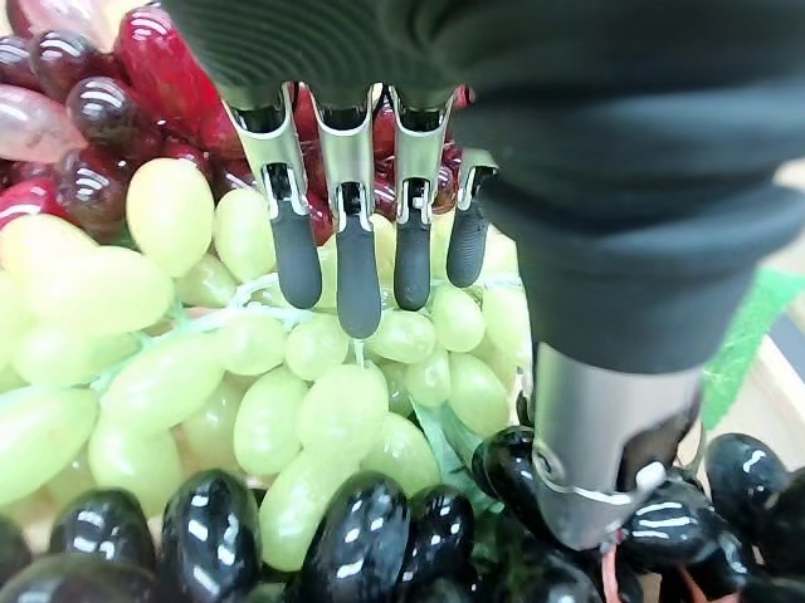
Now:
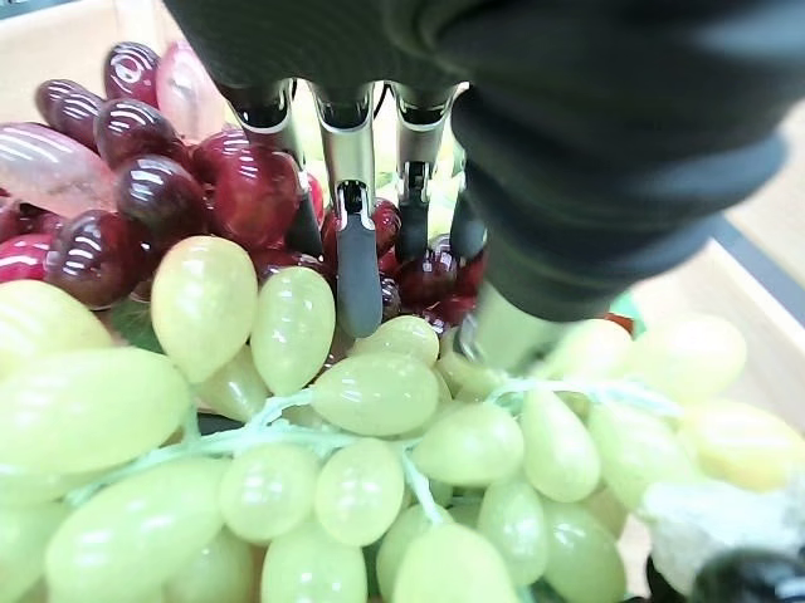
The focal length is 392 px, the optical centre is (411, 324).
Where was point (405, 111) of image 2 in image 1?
on the gripper
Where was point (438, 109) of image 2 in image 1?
on the gripper
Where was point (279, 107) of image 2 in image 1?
on the gripper
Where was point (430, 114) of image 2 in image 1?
on the gripper
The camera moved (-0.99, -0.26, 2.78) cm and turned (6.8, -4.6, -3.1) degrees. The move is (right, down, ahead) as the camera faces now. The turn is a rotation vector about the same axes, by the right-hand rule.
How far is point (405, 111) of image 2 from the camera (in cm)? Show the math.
Same point in image 1: it moves with the camera, so can't triangulate
Depth ≈ 11.3 cm
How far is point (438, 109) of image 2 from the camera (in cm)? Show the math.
Same point in image 1: it moves with the camera, so can't triangulate
Depth ≈ 11.2 cm
